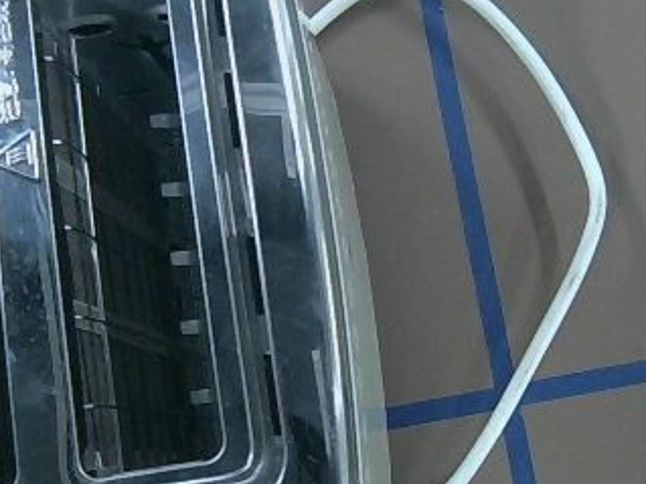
If I drew a straight line from point <406, 361> to point <260, 77>, how long would it be, in mm? Use a full sentence.
Answer: The 3D distance between point <406, 361> and point <260, 77> comes to 193mm.
From the camera's point of view, which is nearer: point <260, 77> or point <406, 361>? Use a full sentence.
Answer: Looking at point <260, 77> and point <406, 361>, what sits nearer the lens is point <260, 77>.
farther from camera: point <181, 466> or point <576, 345>? Use a full sentence.
Answer: Seen from the camera, of point <181, 466> and point <576, 345> the further one is point <576, 345>.
What distance separates point <181, 466> from point <55, 349>, in mm? Use a full sentence.
Answer: From point <181, 466> to point <55, 349> it is 44mm.
Hey, which is nearer the camera, point <482, 242> or point <75, 221>? Use a full sentence.
Answer: Between point <482, 242> and point <75, 221>, the lens is nearest to point <75, 221>.
Report the point-to-point distance between point <576, 345> and point <482, 242>. Answer in mm. Use a full sentence.
Answer: In the real scene, point <576, 345> and point <482, 242> are separated by 62mm, point to point.
the camera and point <55, 349> less than 100mm apart?
Answer: no
